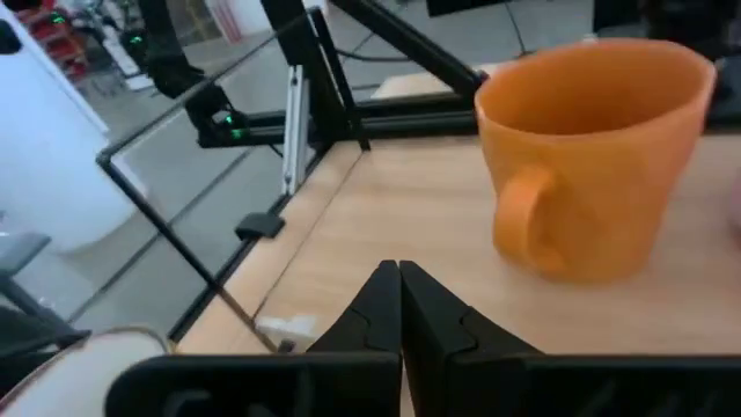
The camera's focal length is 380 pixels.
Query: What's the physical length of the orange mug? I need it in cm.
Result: 11.5 centimeters.
